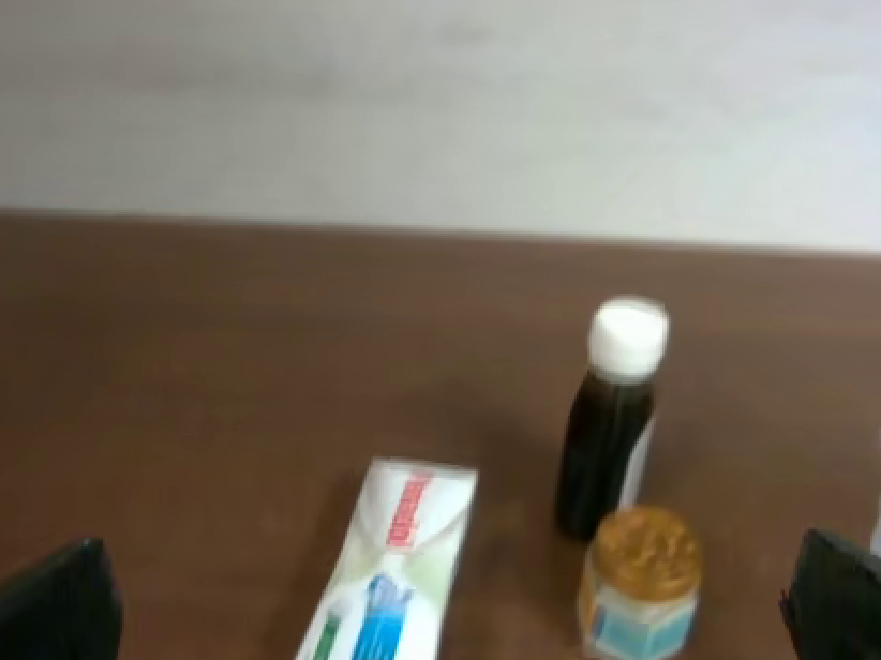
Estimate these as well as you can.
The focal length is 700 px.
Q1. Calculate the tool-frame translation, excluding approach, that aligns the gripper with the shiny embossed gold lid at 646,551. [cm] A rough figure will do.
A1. To center the shiny embossed gold lid at 646,551 on the tool axis, the gripper moves 7 centimetres right and 12 centimetres down.

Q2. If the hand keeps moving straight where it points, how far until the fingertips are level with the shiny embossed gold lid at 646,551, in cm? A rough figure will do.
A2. The forward distance from the fingertips along the gripper's axis to the shiny embossed gold lid at 646,551 is 13 centimetres.

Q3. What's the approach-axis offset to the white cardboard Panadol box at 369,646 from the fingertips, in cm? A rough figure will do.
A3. Projected onto the approach axis, the distance from the fingertips to the white cardboard Panadol box at 369,646 comes to 10 centimetres.

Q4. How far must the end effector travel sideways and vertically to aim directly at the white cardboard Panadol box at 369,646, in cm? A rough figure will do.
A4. The horizontal and vertical correction to target the white cardboard Panadol box at 369,646 is 3 centimetres left and 14 centimetres down.

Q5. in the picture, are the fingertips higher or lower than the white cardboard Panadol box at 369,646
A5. In the picture, the fingertips appear higher than the white cardboard Panadol box at 369,646.

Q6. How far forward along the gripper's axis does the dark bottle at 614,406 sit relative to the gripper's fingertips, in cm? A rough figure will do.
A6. The remaining forward travel before the fingers are even with the dark bottle at 614,406 is 18 centimetres.

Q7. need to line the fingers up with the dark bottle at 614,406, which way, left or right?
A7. Horizontally, the dark bottle at 614,406 is offset from the gripper to the right.

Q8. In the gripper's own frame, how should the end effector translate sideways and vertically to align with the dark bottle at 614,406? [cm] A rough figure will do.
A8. The alignment correction needed for the dark bottle at 614,406 in the end effector's frame is 7 centimetres right and 9 centimetres down.

